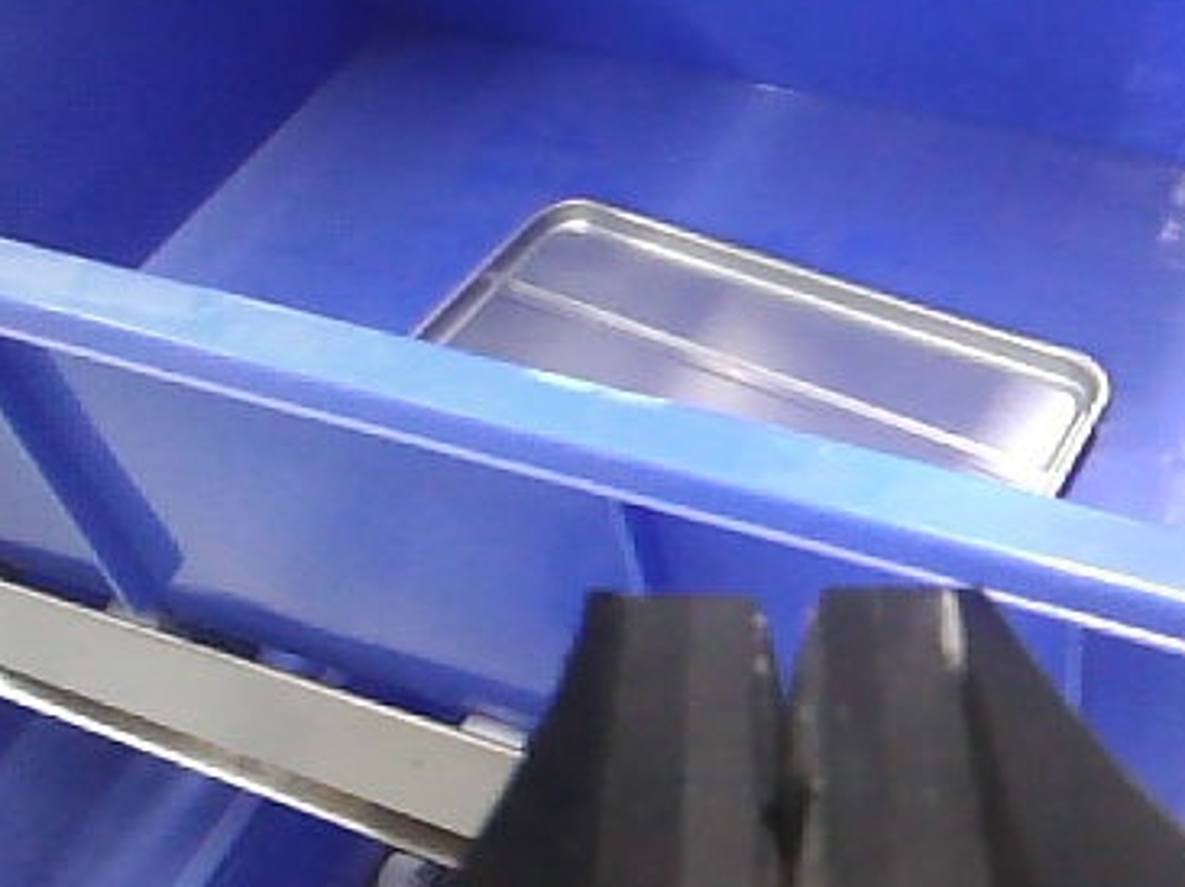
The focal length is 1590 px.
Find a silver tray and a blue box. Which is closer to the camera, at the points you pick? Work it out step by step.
Silver tray: at (762, 348), depth ≈ 56.0 cm
Blue box: at (513, 432), depth ≈ 32.1 cm
Compare the depths: 32.1 < 56.0
Closer: blue box
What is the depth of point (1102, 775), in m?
0.091
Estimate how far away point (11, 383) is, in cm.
41.0
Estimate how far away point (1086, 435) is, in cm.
51.5
